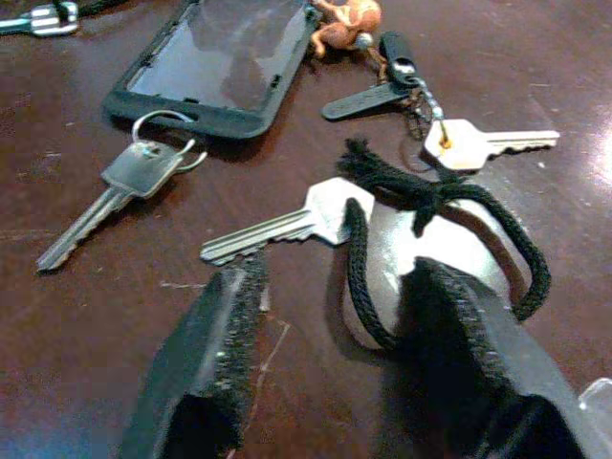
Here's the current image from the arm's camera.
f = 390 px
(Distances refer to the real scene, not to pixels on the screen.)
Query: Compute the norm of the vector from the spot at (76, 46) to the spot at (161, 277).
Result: About 12.3 centimetres.
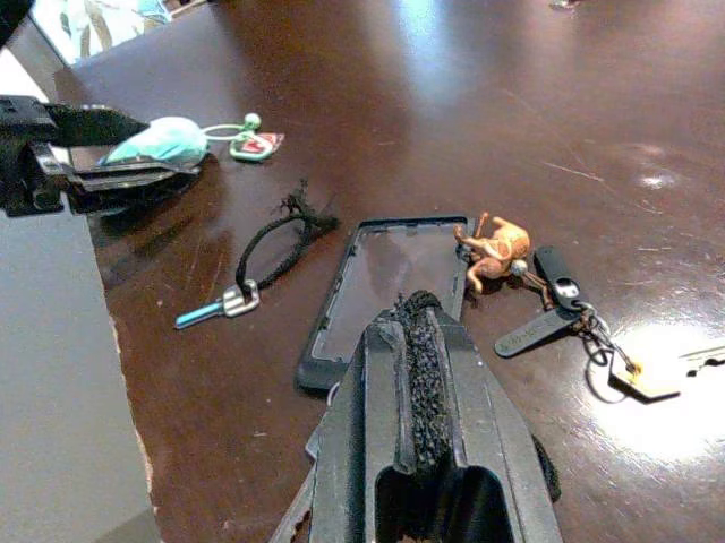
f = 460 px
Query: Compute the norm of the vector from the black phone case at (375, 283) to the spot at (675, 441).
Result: About 13.0 centimetres.
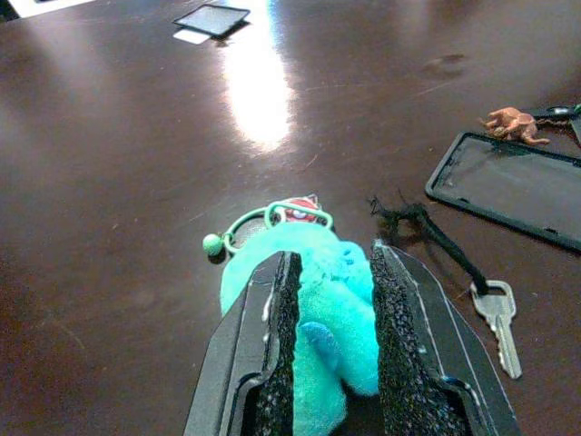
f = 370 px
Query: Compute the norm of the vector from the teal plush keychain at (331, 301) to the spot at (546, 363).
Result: About 10.4 centimetres.
